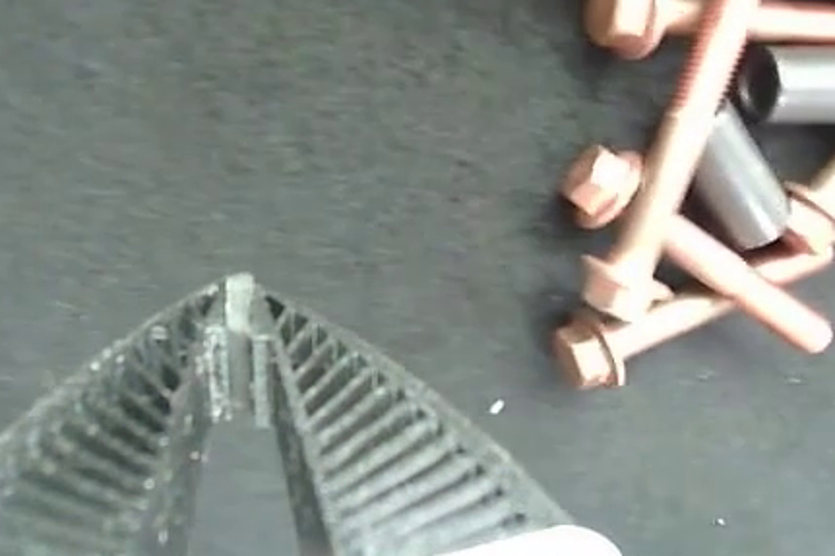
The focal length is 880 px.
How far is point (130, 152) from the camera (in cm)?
18.2
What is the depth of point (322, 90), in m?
0.185
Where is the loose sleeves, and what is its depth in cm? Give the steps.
Position in the image: (818, 88)
Opposite edges: (823, 47), (823, 124)
Span in the image = 124 - 47 = 77 px
Physical span ≈ 1.7 cm
Distance = focal length * physical span / span in the image = 880 * 1.7 / 77 = 19.4 cm
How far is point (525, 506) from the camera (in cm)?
8.8
